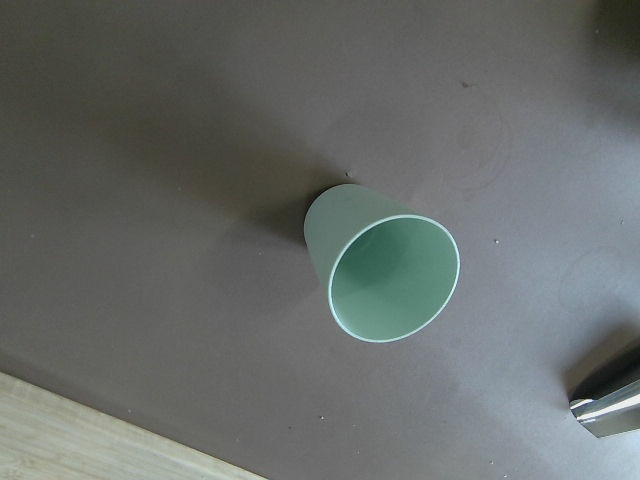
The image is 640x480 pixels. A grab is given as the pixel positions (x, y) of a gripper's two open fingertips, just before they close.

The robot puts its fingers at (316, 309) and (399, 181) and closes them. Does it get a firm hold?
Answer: Yes

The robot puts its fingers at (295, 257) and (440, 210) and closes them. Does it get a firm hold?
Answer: Yes

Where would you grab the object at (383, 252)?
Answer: [[315, 305], [434, 206]]

